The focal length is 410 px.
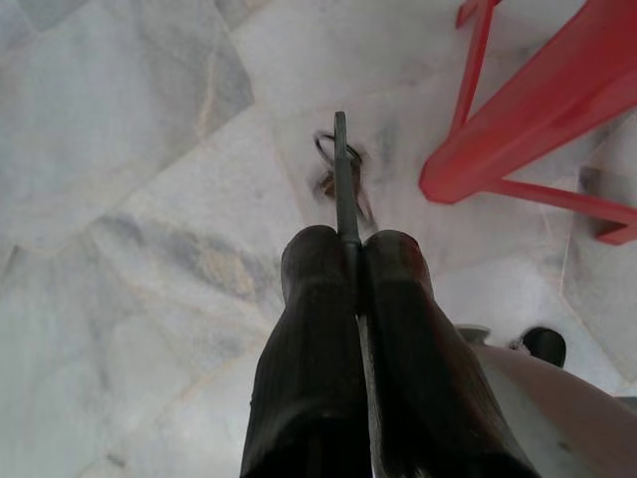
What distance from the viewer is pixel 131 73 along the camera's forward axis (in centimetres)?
67.8

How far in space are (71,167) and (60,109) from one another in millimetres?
105

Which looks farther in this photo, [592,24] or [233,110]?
[233,110]

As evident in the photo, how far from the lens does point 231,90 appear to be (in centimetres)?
66.3

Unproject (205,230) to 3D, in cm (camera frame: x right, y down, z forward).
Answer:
(-18.5, -0.8, 65.2)

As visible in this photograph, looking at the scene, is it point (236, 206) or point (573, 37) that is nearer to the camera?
point (573, 37)

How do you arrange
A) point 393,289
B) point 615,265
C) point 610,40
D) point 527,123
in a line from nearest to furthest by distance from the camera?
point 393,289 < point 610,40 < point 527,123 < point 615,265

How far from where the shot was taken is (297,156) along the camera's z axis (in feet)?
2.13

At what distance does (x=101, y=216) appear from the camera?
66.6 cm

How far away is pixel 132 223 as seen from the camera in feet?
2.17

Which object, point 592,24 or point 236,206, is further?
point 236,206

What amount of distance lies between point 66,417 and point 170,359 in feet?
0.64

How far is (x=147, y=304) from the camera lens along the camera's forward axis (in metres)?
0.65

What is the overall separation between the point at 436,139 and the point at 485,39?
6.33 inches

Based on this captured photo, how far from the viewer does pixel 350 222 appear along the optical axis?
4.17 inches

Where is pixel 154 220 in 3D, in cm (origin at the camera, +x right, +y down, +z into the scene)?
(-27.1, -2.4, 65.9)

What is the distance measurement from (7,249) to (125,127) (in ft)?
0.94

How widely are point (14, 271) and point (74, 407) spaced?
0.25 meters

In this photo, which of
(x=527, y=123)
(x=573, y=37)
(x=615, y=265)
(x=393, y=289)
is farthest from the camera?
(x=615, y=265)

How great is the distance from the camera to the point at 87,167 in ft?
2.21

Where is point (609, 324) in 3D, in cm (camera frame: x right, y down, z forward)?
(44.6, 13.7, 61.1)

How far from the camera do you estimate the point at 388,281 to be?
2.92 inches

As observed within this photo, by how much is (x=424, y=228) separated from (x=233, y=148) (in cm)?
33.3
